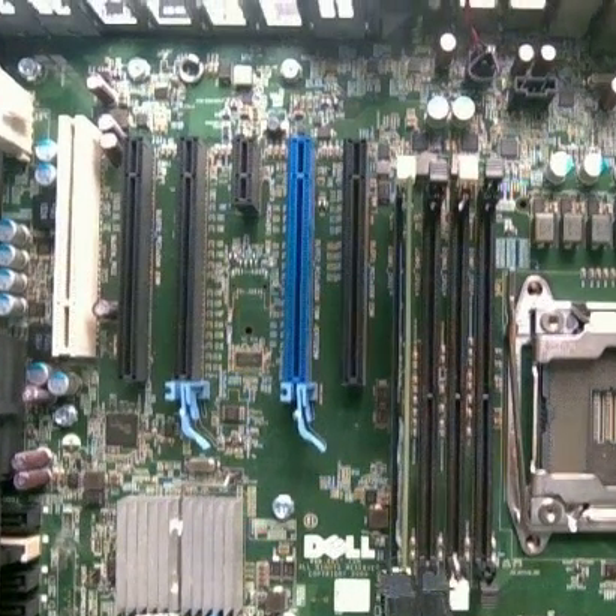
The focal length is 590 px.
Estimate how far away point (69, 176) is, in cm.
21.1
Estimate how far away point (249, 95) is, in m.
0.225
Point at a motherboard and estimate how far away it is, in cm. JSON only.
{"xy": [438, 299], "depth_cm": 22.1}
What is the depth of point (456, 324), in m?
0.221
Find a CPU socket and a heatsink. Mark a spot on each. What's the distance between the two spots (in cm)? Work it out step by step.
CPU socket: pixel (604, 390), depth: about 21.9 cm
Heatsink: pixel (179, 543), depth: about 21.4 cm
Offset in the image plane: about 16.6 cm
Depth offset = 21.9 - 21.4 = 0.5 cm
Distance = sqrt(offset in the image plane^2 + depth offset^2) = sqrt(16.6^2 + 0.5^2) = 16.6 cm
